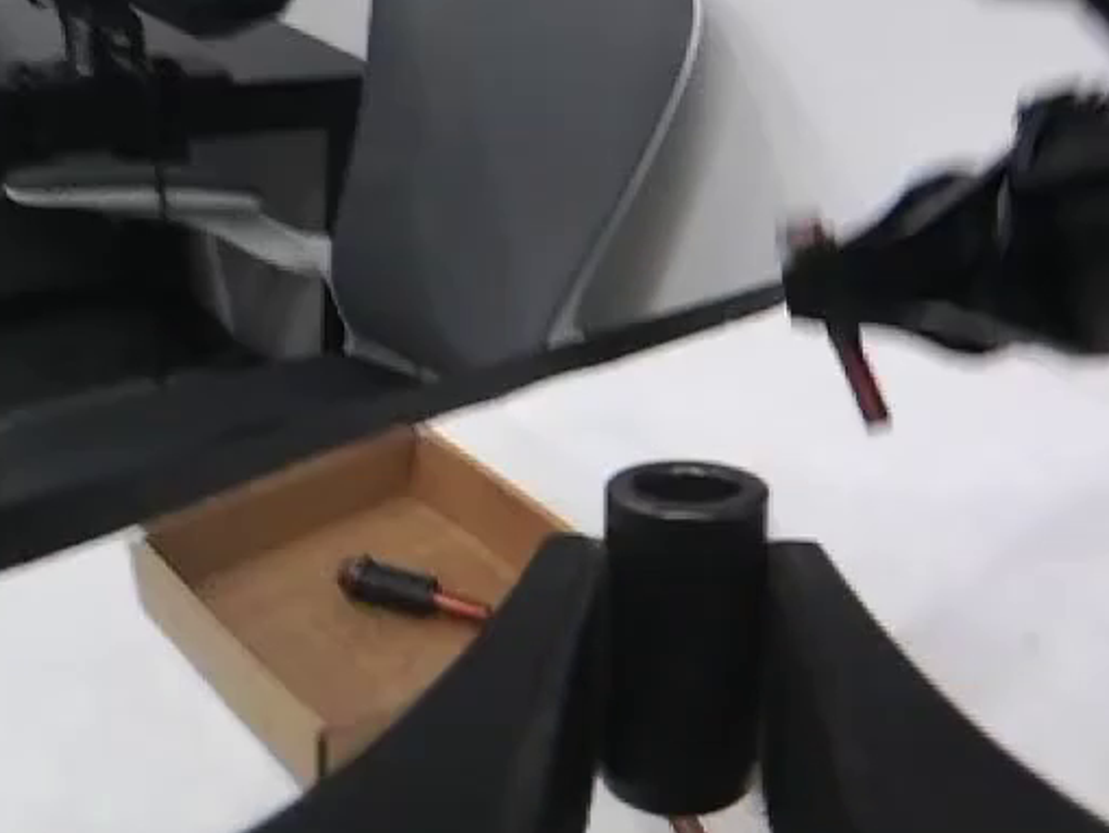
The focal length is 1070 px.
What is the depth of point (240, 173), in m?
1.30
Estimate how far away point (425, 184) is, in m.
1.15
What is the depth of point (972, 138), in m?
0.82
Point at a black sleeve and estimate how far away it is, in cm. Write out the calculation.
Pixel: (685, 664)
Opposite edges: (683, 816), (687, 463)
Size in pixels = √((687 − 683)² + (816 − 463)²) = 353 px
Real size ≈ 3.5 cm
Distance from the camera = focal length × real size ÷ size in pixels = 1070 × 3.5 ÷ 353 = 10.6 cm
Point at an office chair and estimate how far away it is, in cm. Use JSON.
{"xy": [506, 136], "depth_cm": 106.6}
